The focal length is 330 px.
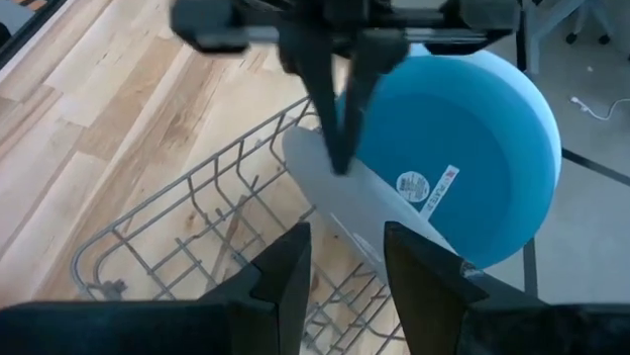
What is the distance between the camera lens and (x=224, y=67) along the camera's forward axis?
548 millimetres

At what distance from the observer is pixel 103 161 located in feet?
1.44

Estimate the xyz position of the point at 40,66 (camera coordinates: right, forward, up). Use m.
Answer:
(-0.393, 0.465, 0.159)

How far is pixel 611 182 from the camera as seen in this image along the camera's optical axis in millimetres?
1956

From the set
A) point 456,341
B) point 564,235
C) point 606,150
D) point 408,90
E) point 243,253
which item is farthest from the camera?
point 606,150

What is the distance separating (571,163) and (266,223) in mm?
2186

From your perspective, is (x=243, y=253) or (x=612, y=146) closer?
(x=243, y=253)

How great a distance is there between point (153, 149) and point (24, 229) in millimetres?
172

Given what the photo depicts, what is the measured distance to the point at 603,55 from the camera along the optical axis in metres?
2.53

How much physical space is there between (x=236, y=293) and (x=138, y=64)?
555 millimetres

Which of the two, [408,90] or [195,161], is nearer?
[408,90]

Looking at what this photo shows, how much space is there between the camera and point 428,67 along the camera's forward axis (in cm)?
31.3

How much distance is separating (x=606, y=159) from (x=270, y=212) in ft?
8.10

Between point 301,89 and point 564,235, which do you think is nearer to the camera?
point 301,89

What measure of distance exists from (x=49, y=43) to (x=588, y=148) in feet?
8.60

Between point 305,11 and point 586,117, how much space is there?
8.834 ft

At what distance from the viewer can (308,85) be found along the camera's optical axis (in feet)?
0.61

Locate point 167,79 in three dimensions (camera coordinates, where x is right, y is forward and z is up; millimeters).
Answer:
(-232, 511, 154)

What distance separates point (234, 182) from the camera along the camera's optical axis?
1.559 ft

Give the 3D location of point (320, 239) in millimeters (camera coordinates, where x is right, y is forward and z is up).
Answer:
(8, 477, -90)

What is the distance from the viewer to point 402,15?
18.0 centimetres

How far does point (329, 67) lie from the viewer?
0.594 ft

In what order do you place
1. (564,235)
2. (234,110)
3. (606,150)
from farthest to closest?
(606,150) → (564,235) → (234,110)
